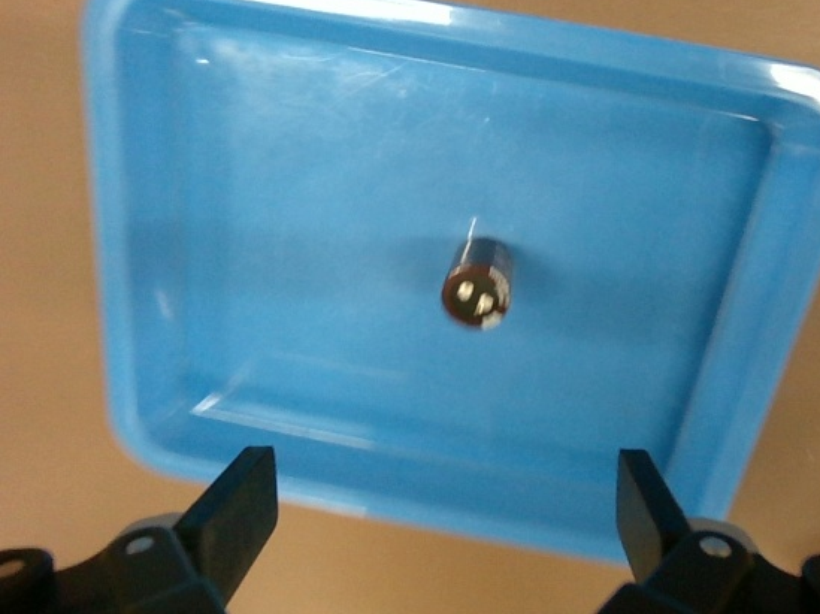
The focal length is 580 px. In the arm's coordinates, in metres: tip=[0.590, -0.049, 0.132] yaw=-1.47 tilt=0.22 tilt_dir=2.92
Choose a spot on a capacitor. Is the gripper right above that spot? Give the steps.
Capacitor: at (475, 292)
Spot straight below the gripper: (482, 299)
Error right in the image ≈ 0.001 m
Error up in the image ≈ 0.024 m
Image right, in the arm's axes = (cos(yaw), sin(yaw)) = (cos(-1.47), sin(-1.47)) = (0.101, -0.995)
Image up, in the arm's axes = (-sin(yaw), cos(yaw)) = (0.995, 0.101)
Move = error right × image right + error up × image up = 0.001 × (0.101, -0.995) + 0.024 × (0.995, 0.101) = (0.024, 0.001) m
Target = tip + move = (0.590, -0.049) + (0.024, 0.001) = (0.614, -0.048) m
Length of the move = √(0.024² + 0.001²) = 0.024 m
Lined up (within 0.02 m)? 0.024 ≥ 0.02, so no
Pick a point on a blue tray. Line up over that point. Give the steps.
Blue tray: at (303, 142)
Spot straight below the gripper: (482, 299)
Error right in the image ≈ -0.085 m
Error up in the image ≈ 0.082 m
Image right, in the arm's axes = (cos(yaw), sin(yaw)) = (cos(-1.47), sin(-1.47)) = (0.101, -0.995)
Image up, in the arm's axes = (-sin(yaw), cos(yaw)) = (0.995, 0.101)
Move = error right × image right + error up × image up = -0.085 × (0.101, -0.995) + 0.082 × (0.995, 0.101) = (0.073, 0.093) m
Target = tip + move = (0.590, -0.049) + (0.073, 0.093) = (0.663, 0.044) m
Length of the move = √(0.073² + 0.093²) = 0.118 m
Lined up before the move (within 0.02 m)? 0.118 ≥ 0.02, so no
